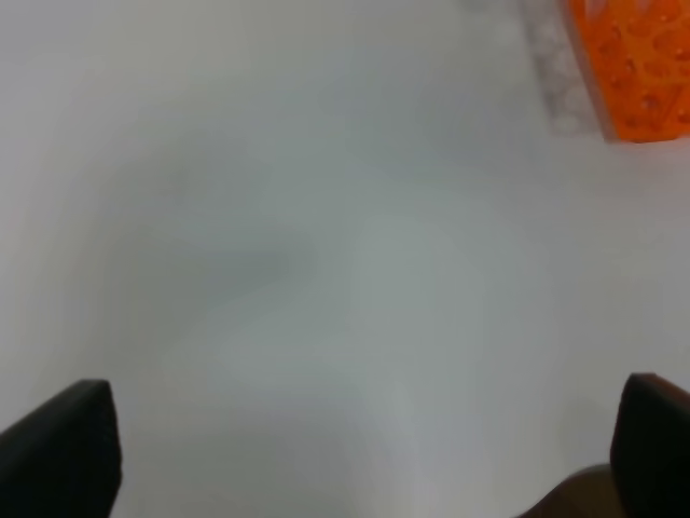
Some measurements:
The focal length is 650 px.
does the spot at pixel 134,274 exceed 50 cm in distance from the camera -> no
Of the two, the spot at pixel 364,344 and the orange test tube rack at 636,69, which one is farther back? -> orange test tube rack at 636,69
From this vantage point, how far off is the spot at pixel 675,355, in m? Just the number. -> 0.340
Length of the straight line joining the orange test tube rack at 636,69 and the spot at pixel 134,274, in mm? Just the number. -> 322
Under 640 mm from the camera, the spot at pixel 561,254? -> yes
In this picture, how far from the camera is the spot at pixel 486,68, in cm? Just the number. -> 45.3
